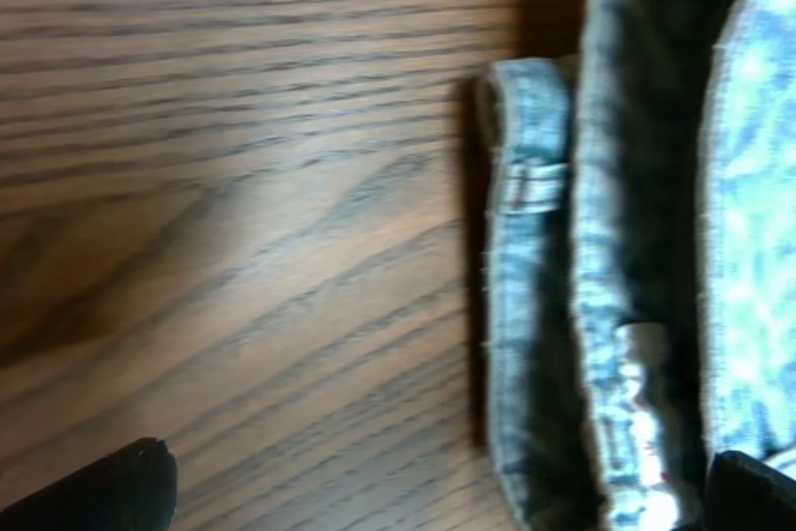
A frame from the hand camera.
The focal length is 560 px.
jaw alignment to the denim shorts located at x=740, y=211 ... right by 6.5 cm / up by 3.1 cm
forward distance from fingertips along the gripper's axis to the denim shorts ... 4.3 cm
